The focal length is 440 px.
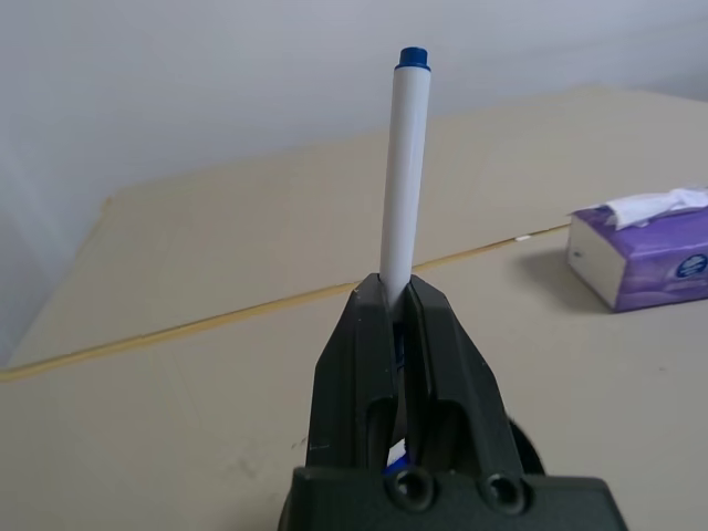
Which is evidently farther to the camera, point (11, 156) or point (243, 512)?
point (11, 156)

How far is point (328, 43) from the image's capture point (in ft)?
3.49

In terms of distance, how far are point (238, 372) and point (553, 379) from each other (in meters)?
0.27

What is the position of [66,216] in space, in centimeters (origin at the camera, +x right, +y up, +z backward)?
(-73.3, 13.7, -110.4)

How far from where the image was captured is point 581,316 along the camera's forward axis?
393mm

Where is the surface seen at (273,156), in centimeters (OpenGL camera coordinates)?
(-17.1, 24.2, -93.0)

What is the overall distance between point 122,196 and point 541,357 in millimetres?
812

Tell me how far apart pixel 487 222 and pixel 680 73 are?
1.35 meters

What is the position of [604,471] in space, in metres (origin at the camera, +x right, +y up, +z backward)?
(0.159, -0.128, -0.275)

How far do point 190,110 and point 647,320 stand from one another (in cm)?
103.7

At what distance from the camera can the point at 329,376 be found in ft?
0.28

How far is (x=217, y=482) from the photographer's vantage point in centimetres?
30.7

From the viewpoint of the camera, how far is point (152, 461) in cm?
32.9

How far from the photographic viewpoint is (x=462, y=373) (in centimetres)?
8.8

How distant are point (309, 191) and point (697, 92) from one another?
1.50m

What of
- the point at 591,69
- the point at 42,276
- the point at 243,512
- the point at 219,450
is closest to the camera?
the point at 243,512

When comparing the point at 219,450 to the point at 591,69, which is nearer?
the point at 219,450

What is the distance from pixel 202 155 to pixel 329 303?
808 millimetres

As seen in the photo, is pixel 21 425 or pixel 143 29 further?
pixel 143 29

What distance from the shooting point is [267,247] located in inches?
23.11

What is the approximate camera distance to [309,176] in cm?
79.2

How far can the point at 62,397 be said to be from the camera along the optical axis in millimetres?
402

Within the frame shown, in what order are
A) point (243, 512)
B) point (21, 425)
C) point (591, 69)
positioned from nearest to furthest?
point (243, 512) → point (21, 425) → point (591, 69)
